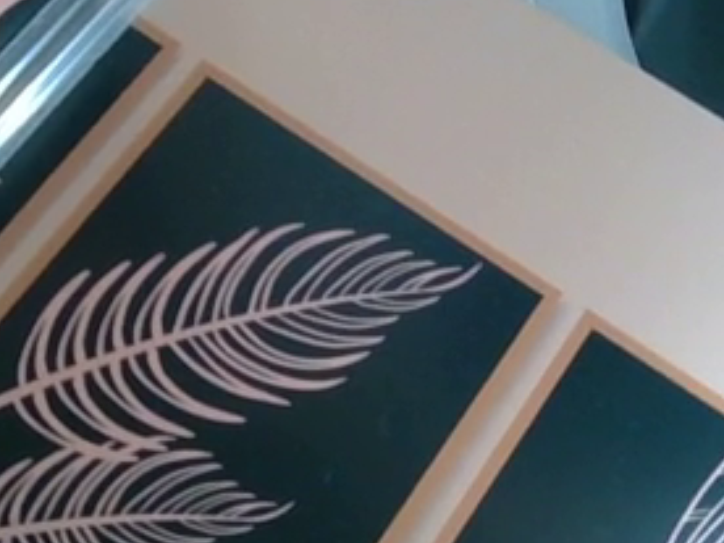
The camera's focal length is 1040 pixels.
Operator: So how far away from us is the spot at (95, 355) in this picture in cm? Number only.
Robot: 72.7
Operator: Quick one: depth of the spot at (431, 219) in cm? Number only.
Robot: 77.9
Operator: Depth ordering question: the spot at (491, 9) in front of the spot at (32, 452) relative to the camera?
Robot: no
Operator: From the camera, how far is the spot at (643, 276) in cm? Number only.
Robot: 77.4
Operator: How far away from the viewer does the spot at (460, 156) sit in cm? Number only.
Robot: 79.8
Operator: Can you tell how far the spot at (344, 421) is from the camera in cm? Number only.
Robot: 72.2
